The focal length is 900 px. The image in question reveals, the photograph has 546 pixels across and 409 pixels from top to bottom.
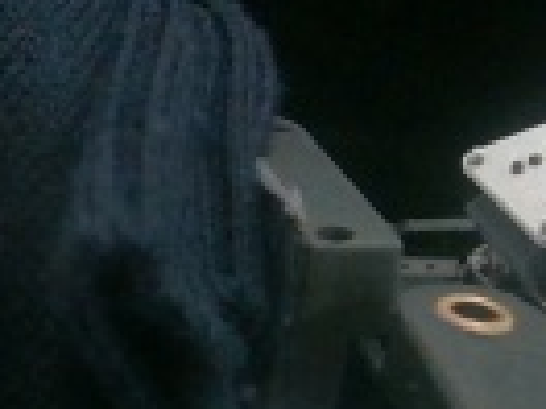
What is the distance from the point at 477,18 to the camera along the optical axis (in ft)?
4.049

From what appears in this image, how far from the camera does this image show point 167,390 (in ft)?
0.295

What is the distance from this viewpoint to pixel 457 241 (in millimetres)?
412

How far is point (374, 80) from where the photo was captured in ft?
4.211

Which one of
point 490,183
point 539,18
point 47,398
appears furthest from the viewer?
point 539,18

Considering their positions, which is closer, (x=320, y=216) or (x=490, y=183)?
(x=320, y=216)

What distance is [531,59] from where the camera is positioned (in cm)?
124.6

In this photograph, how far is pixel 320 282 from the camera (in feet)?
0.295

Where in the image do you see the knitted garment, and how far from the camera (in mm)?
(76, 183), 91 mm

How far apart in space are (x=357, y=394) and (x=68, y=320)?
0.029 m

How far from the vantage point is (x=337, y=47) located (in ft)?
4.170

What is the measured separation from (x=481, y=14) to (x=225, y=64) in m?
1.171

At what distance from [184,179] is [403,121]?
1.218 metres

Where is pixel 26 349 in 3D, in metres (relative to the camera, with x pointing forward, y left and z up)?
(0.088, 0.025, -0.015)

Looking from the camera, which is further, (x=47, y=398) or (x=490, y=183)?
(x=490, y=183)

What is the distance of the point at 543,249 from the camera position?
355mm

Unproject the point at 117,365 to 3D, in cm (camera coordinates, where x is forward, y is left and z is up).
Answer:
(8.7, 1.5, -1.6)

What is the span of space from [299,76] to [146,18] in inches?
47.12
